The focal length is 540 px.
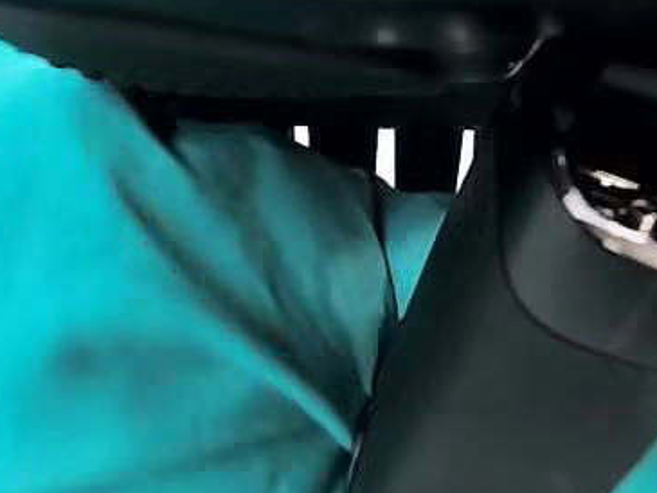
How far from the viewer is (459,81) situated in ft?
0.212

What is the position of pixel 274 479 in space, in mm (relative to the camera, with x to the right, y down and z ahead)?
(-8, 34, 83)

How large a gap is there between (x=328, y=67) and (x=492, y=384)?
0.041m

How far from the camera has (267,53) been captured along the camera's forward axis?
2.45 inches

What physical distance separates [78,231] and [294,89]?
3.9 centimetres

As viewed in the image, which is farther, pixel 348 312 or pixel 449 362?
pixel 348 312

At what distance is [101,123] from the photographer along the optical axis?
87mm

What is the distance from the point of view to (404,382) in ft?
0.224

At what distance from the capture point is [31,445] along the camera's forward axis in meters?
0.081

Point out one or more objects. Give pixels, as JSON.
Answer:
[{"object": "teal cloth", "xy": [72, 393]}]

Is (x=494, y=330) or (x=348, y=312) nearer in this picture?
(x=494, y=330)

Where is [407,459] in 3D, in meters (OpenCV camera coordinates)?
(0.010, 0.027, 0.069)

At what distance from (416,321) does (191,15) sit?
43 mm

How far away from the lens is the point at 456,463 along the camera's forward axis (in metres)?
0.067

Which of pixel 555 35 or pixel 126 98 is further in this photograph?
pixel 126 98

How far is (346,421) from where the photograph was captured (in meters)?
0.083

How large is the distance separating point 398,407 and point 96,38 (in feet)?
0.186

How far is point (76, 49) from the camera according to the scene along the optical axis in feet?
0.226
